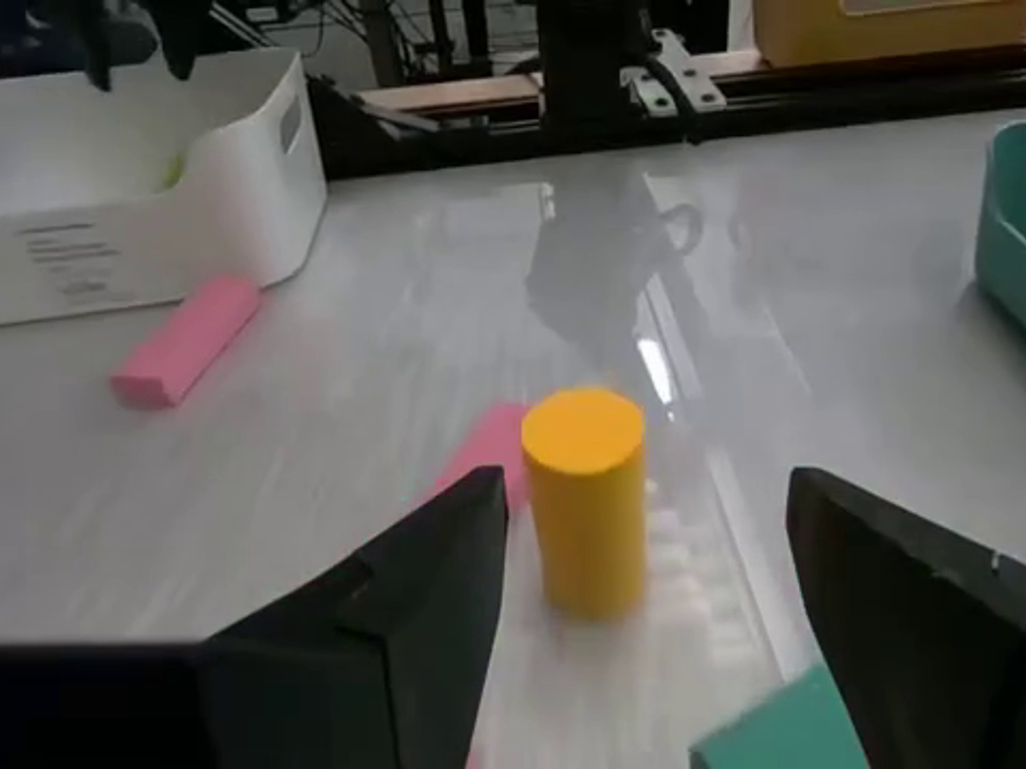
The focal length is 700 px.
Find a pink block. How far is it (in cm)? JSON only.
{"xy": [172, 359], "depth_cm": 28.5}
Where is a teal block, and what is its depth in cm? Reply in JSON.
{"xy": [794, 735], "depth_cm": 15.0}
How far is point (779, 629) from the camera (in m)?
0.188
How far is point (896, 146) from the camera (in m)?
0.423
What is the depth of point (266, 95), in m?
0.408
